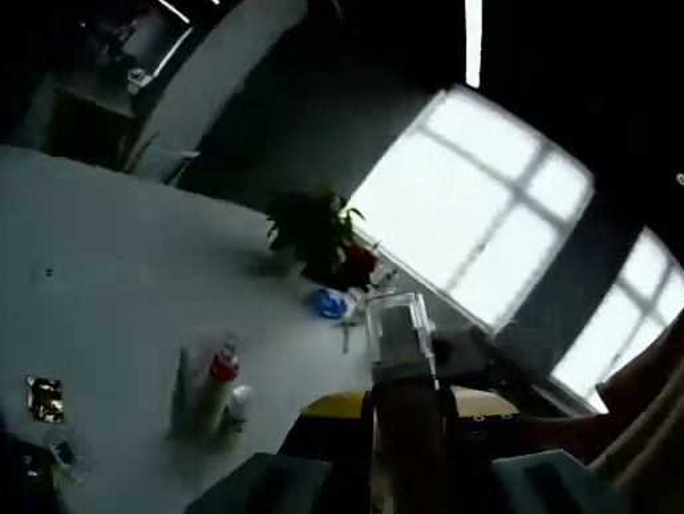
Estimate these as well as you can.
Q: Measure pixel (512,129) to pixel (476,210), straight line.
Options: 61 cm | 87 cm
A: 87 cm
Q: Depth-wise, pixel (334,299) or pixel (509,348): which comes first?
Options: pixel (334,299) | pixel (509,348)
A: pixel (334,299)
Q: Please report the distance between the lens and pixel (380,257).
Options: 236 cm | 1239 cm | 410 cm | 713 cm
A: 236 cm
